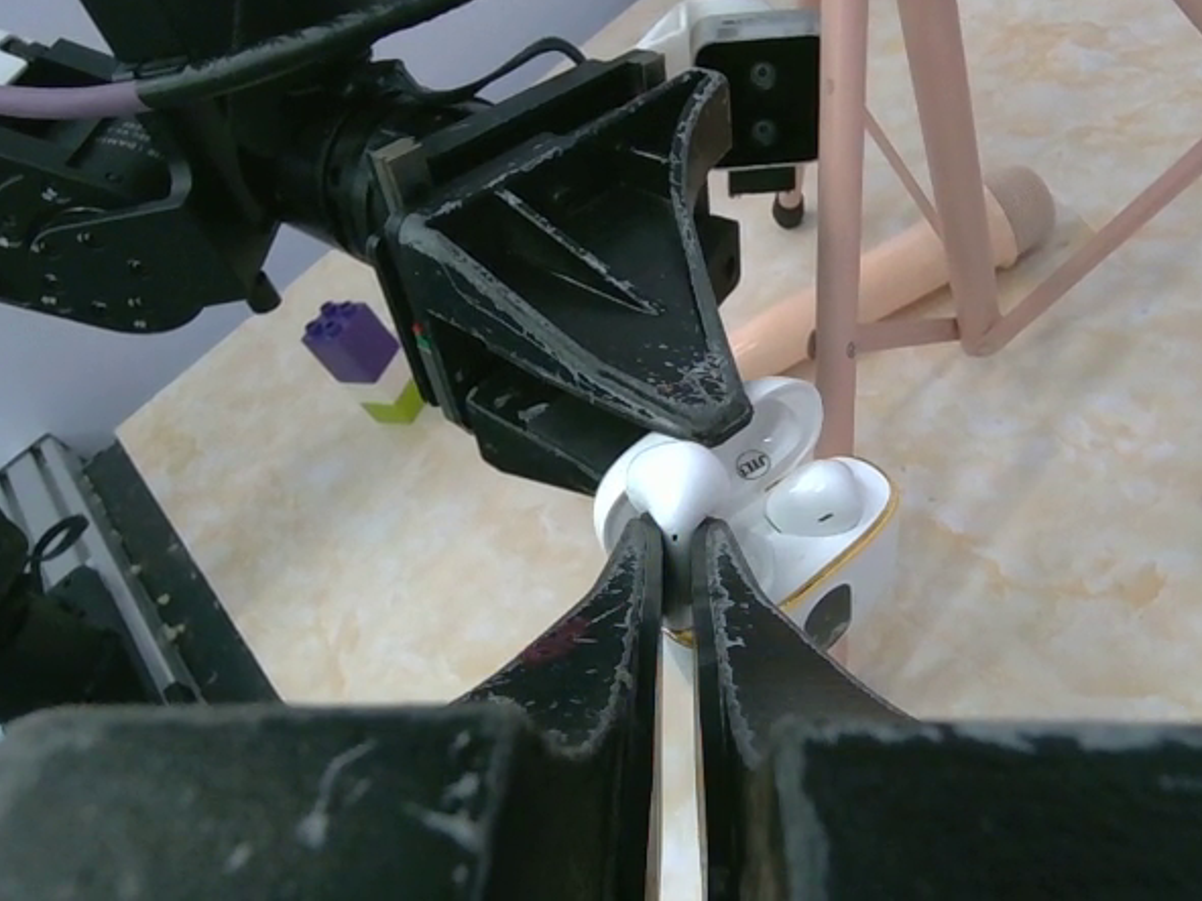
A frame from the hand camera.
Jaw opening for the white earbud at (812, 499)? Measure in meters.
Best guess: 0.017m.
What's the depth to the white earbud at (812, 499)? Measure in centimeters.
It's 16.3cm away.
